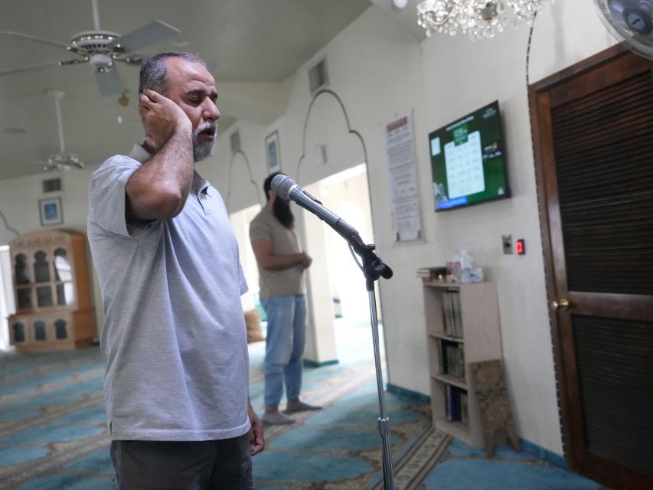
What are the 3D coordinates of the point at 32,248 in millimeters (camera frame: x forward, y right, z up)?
(9921, -5107, -59)

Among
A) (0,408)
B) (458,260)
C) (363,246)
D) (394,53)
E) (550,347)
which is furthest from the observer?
(0,408)

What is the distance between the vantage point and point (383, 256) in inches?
179

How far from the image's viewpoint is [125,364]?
42.2 inches

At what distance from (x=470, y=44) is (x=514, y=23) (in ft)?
2.63

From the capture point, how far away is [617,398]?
2399 mm

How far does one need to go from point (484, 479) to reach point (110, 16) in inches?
151

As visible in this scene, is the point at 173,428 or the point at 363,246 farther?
the point at 363,246

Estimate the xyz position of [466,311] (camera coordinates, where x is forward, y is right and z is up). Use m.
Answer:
(3.13, 0.77, -0.36)

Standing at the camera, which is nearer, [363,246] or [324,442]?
[363,246]

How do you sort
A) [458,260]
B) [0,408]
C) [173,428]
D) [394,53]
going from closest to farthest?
[173,428] → [458,260] → [394,53] → [0,408]

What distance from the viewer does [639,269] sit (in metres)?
2.22

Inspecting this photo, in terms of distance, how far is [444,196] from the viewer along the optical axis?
3516 millimetres

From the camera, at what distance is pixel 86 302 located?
32.8ft

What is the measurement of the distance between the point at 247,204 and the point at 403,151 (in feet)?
12.0

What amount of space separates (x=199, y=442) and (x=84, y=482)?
247 cm

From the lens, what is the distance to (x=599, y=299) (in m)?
2.44

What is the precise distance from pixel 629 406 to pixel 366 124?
9.44 feet

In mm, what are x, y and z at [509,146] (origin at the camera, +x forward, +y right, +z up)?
(2978, 952, 512)

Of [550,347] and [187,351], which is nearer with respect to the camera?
[187,351]

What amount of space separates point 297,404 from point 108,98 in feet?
12.9

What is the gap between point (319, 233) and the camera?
19.8 feet

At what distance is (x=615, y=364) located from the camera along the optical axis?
7.84ft
